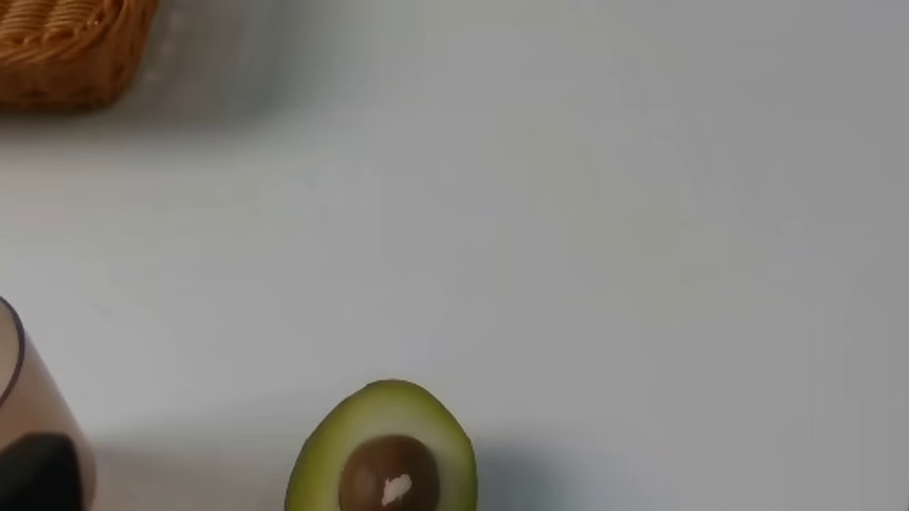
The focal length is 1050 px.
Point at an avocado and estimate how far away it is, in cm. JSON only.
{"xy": [382, 483], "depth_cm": 34.8}
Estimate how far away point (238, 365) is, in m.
0.437
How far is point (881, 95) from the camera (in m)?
0.527
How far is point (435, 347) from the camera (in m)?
0.439
